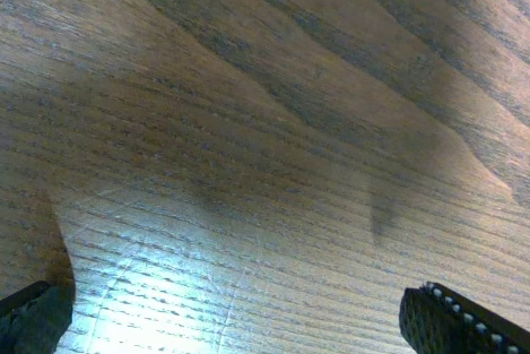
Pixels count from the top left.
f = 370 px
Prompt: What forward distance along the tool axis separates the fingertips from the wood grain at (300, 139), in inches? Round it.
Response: 1 in.

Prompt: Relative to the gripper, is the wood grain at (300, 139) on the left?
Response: No.

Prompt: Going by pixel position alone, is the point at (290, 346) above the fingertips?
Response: No.

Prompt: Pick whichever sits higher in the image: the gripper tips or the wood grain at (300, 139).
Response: The wood grain at (300, 139).

